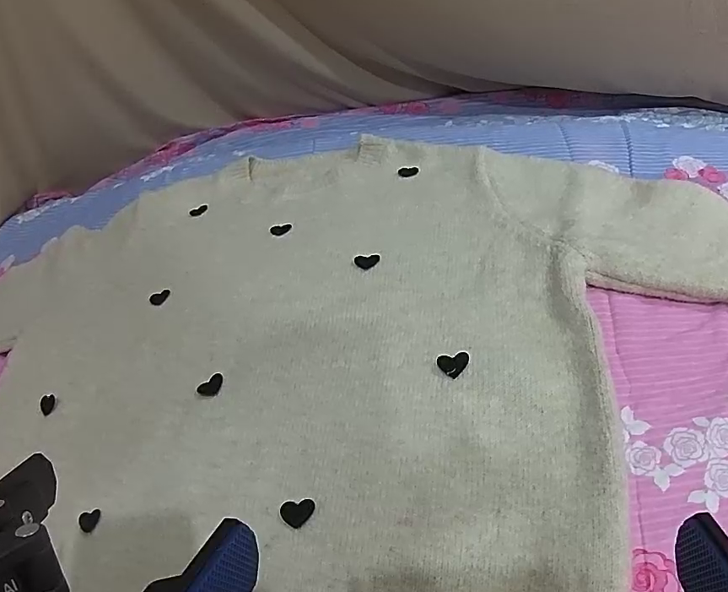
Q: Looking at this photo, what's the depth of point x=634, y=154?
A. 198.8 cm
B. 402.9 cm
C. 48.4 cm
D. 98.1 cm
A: C
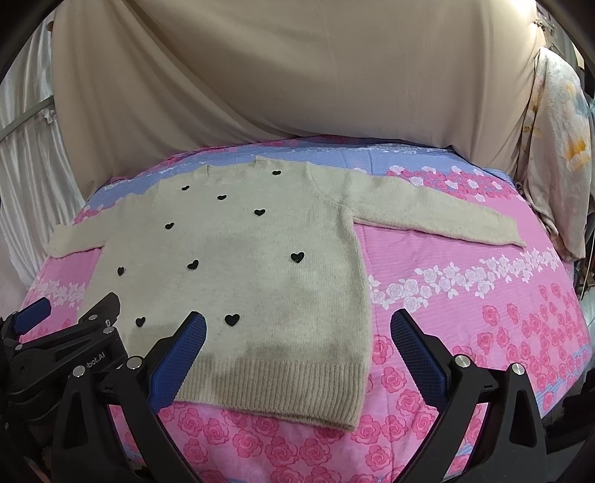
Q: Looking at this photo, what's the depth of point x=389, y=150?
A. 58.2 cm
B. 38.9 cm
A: A
